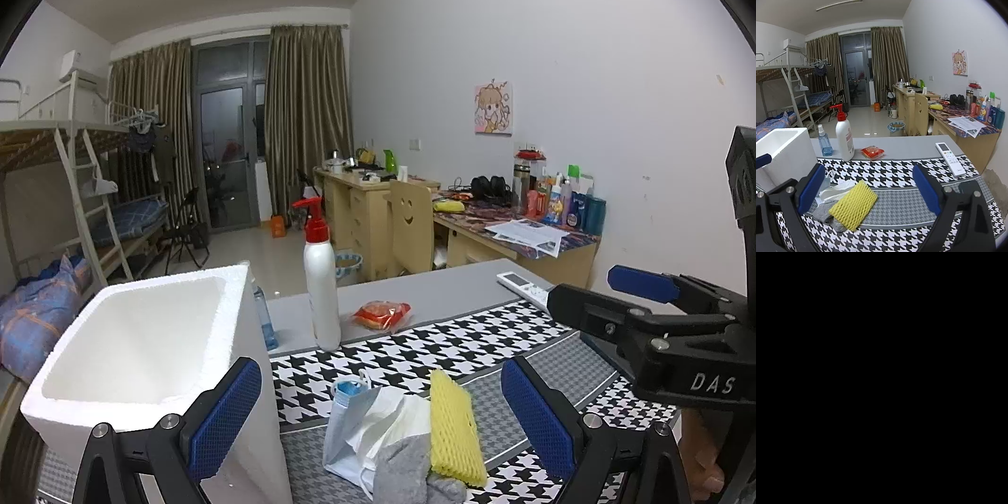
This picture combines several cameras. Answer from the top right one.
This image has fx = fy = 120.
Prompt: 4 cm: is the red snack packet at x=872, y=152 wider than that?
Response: Yes

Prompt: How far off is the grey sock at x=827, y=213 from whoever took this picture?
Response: 20.1 cm

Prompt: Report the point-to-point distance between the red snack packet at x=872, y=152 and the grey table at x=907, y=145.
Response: 15.9 cm

